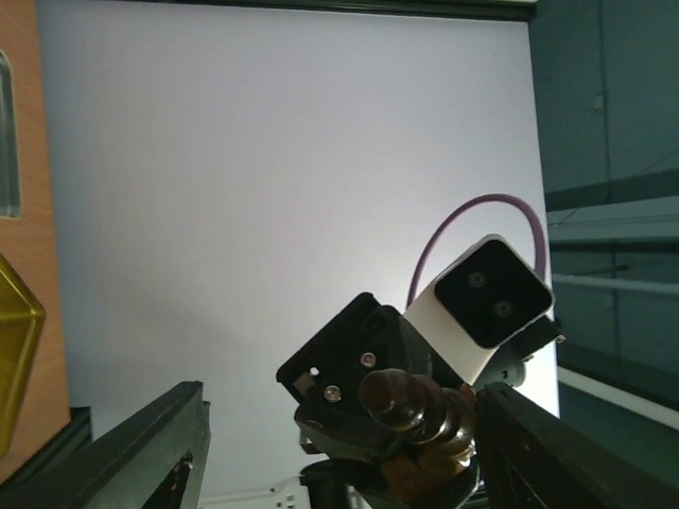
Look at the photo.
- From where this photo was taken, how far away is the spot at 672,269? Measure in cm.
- Approximately 237.4 cm.
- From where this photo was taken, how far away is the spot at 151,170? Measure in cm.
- Approximately 74.4 cm.
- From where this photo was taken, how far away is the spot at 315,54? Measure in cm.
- Approximately 81.1 cm.
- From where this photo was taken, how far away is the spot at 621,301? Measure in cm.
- Approximately 271.1 cm.
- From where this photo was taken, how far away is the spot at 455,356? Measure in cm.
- Approximately 20.4 cm.
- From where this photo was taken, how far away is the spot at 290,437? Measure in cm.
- Approximately 79.7 cm.
